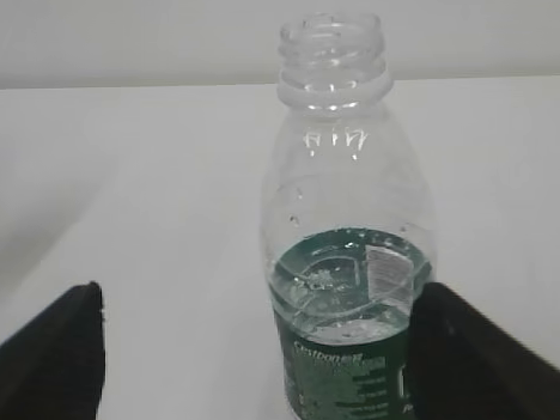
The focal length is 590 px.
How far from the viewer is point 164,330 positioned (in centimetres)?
30.5

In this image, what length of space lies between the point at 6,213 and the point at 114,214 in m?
0.080

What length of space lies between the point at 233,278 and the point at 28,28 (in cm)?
36.1

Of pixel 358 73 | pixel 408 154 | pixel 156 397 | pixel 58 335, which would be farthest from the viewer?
pixel 408 154

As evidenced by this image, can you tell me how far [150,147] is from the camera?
1.489ft

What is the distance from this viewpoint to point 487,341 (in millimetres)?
92

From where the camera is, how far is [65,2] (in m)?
0.517

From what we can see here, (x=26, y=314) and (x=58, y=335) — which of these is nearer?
(x=58, y=335)

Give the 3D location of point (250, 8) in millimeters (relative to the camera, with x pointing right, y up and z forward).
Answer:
(-25, 173, 498)

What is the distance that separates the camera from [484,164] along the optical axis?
39.2cm

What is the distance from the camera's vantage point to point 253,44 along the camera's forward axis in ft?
1.699

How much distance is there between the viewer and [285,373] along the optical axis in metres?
0.226

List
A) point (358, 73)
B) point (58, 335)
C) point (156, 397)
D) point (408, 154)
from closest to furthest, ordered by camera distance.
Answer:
point (58, 335) < point (358, 73) < point (156, 397) < point (408, 154)

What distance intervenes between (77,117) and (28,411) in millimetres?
461

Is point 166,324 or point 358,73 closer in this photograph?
point 358,73

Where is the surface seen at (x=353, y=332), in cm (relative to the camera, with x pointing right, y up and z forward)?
(2.3, -3.9, 19.0)

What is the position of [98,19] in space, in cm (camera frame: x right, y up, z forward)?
(-16.5, 17.3, 52.3)

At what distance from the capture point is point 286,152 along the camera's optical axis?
429mm

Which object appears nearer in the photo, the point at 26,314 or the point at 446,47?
the point at 26,314

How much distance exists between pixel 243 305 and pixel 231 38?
28.8cm

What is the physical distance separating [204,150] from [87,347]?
347 millimetres

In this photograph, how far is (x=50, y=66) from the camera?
0.561m

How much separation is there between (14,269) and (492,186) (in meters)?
0.298
